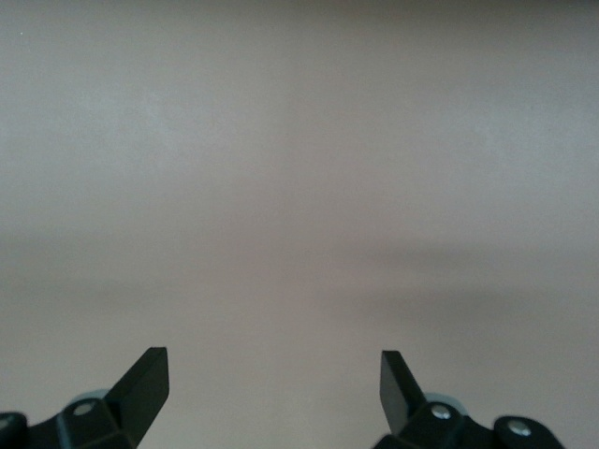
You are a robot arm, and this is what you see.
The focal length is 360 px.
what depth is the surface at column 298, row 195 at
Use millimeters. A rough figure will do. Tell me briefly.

Roughly 534 millimetres.

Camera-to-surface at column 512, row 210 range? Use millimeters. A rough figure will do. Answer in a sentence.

I'd estimate 540 millimetres.

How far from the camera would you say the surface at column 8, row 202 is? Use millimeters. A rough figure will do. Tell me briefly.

Looks like 531 millimetres.

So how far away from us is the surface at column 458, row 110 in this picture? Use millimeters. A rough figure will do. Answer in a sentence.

It's roughly 520 millimetres from the lens.

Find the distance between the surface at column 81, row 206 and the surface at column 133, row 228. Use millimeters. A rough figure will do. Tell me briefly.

82 millimetres or so.

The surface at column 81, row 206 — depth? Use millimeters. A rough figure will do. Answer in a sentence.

The depth is 533 millimetres.

